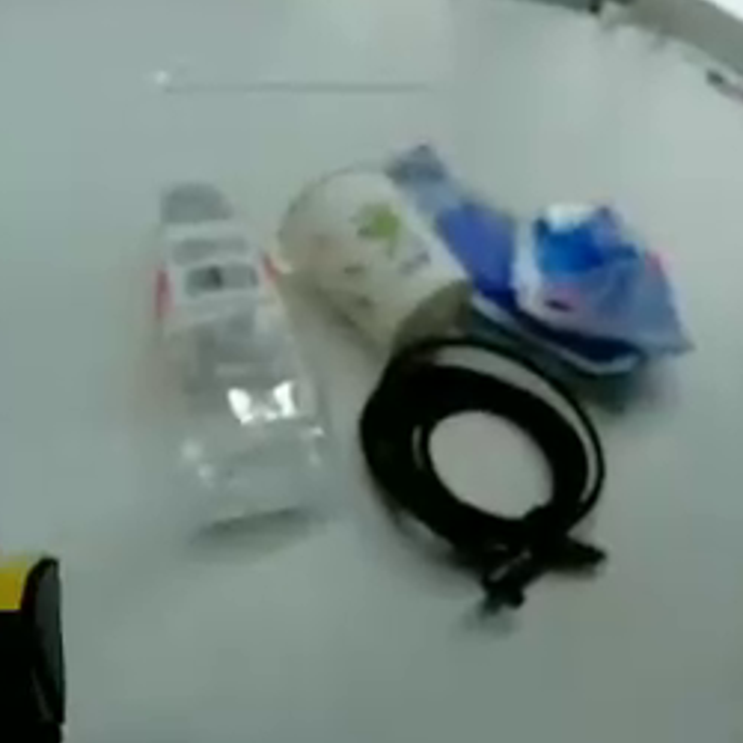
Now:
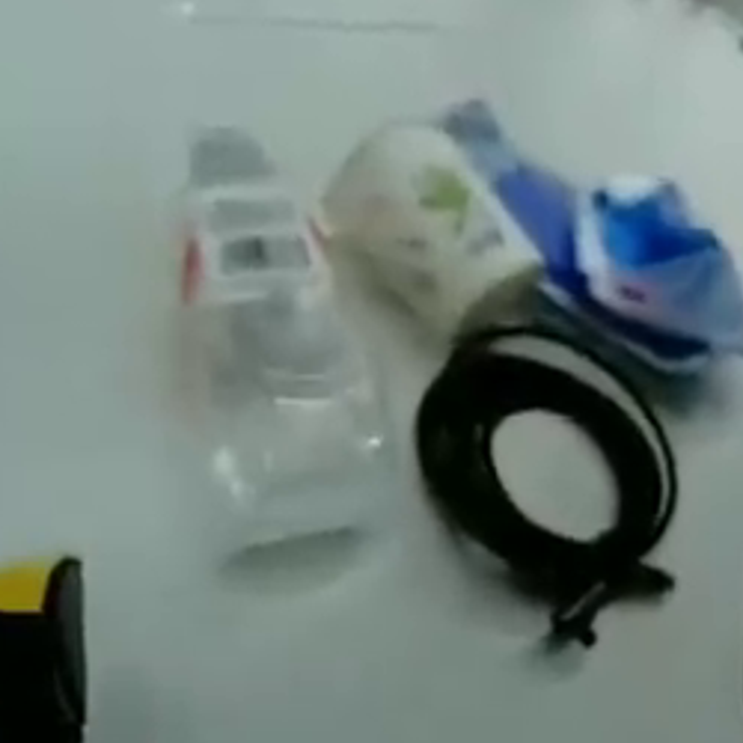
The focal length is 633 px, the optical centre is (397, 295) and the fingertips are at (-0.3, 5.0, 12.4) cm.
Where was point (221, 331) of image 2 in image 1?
[188, 349]
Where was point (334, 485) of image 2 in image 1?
[288, 473]
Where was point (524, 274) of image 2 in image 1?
[453, 291]
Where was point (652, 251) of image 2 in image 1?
[580, 267]
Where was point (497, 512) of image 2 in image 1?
[435, 498]
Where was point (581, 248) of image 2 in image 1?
[516, 270]
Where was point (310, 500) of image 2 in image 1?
[267, 484]
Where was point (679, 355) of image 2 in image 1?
[608, 357]
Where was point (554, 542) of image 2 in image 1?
[487, 520]
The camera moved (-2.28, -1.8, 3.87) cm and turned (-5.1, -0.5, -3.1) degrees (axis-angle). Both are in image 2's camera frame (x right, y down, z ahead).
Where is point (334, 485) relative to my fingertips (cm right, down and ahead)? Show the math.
Match in image 1: (288, 473)
Lens distortion: small
Corrected for the turn = (288, 473) rotated by (5.1, 0.5, 3.1) degrees = (288, 408)
Shift in y = 408 - 485 = -77 px
Pixels from centre = 408 - 295 = 113 px
Depth = (focal length * move down - pixels from centre * move ahead) / shift = (633 * (-1.8) - 113 * 3.87) / (-77) = (-1139.4 - 437.31) / (-77) = -1576.71 / (-77) = 20.5 cm
Right of the camera ≈ -2.1 cm
Down from the camera ≈ 6.4 cm
Offset = (right, down, depth) - fingertips = (-2.1, 6.4, 20.5) - (-0.3, 5.0, 12.4) = (-1.8, 1.4, 8.1) cm
If I closed now, would that point be between the fingertips? no
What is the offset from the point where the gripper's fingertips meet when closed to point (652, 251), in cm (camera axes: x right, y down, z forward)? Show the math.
Match in image 1: (580, 267)
Lens distortion: too large to triangulate
Estimated depth ≈ 32.7 cm
Right of the camera ≈ 13.9 cm
Down from the camera ≈ -2.4 cm
Offset = (right, down, depth) - fingertips = (13.9, -2.4, 32.7) - (-0.3, 5.0, 12.4) = (14.2, -7.4, 20.3) cm
If I closed now, would that point be between the fingertips? no
